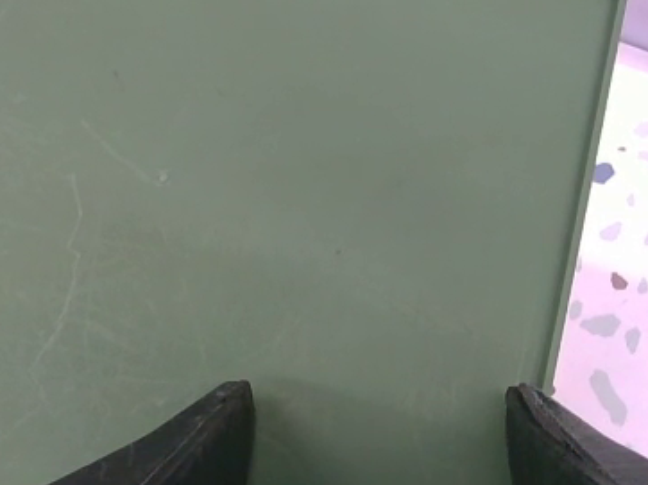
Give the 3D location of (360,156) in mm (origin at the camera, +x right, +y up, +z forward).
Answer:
(9, 20, 169)

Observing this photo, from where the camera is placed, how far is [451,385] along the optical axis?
150 mm

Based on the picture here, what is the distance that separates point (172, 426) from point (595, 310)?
32.0cm

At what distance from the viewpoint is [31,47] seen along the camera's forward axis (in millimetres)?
180

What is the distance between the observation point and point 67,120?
174 millimetres

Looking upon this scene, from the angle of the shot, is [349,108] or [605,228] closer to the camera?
[349,108]

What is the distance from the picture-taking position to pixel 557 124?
0.169m

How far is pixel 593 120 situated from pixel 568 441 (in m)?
0.092

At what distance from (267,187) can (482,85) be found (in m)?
0.058

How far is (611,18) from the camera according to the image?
0.177 m

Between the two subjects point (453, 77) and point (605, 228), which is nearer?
point (453, 77)

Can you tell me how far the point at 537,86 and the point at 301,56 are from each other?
58mm

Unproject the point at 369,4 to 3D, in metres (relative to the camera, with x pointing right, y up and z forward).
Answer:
(0.012, 0.059, 0.181)

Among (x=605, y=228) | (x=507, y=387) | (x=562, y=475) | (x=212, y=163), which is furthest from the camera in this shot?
(x=605, y=228)

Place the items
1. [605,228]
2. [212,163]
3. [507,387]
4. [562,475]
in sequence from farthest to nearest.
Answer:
1. [605,228]
2. [212,163]
3. [507,387]
4. [562,475]

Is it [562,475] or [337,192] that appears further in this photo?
[337,192]

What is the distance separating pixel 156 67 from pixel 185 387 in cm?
7.8

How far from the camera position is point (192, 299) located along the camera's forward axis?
0.160m

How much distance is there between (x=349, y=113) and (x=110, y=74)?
2.30 inches

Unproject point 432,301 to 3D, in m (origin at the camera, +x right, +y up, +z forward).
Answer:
(0.024, -0.013, 0.157)

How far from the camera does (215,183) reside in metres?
0.168

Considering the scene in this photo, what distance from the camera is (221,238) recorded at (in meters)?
0.164

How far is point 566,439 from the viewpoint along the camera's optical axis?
103mm
